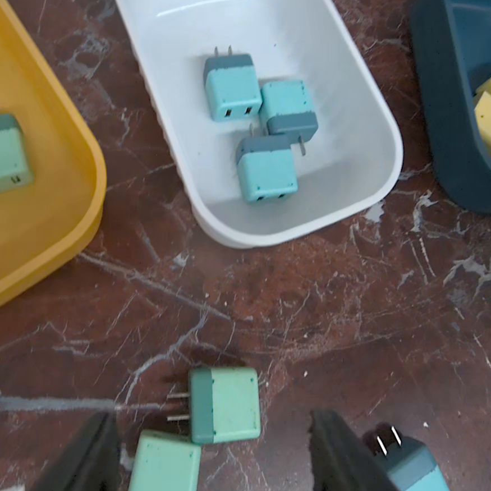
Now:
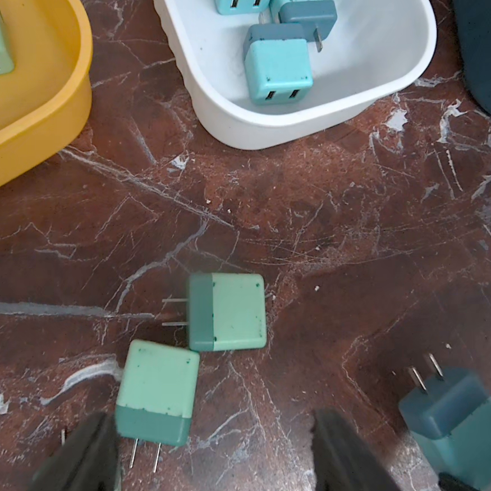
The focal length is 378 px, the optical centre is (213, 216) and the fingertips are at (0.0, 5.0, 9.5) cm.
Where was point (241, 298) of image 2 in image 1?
[237, 393]
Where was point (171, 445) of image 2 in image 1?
out of view
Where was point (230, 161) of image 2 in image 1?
[226, 257]
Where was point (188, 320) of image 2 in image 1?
[191, 414]
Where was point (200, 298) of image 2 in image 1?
[201, 394]
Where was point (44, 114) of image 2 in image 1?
[69, 242]
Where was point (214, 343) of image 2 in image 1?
[214, 436]
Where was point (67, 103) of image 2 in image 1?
[87, 230]
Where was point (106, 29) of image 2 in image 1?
[114, 138]
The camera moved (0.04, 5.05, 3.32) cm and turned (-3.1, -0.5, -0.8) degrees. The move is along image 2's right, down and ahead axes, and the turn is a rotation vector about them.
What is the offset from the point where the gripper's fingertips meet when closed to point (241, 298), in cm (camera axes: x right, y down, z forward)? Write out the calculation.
In image 1: (237, 393)
Lens distortion: small, but non-square pixels can throw off triangulation
Depth ≈ 22.1 cm
Right of the camera ≈ 1.7 cm
Down from the camera ≈ 4.5 cm
From the fingertips = (right, down, depth) - fingertips = (1.7, 4.5, 22.1) - (0.0, 5.0, 9.5) = (1.7, -0.5, 12.6) cm
Between the fingers? no
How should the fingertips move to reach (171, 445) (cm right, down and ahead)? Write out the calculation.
In image 1: out of view, so can't triangulate
Depth ≈ 20.0 cm
Right of the camera ≈ -2.2 cm
Down from the camera ≈ 11.4 cm
From the fingertips = (right, down, depth) - fingertips = (-2.2, 11.4, 20.0) - (0.0, 5.0, 9.5) = (-2.2, 6.4, 10.5) cm
Between the fingers? no
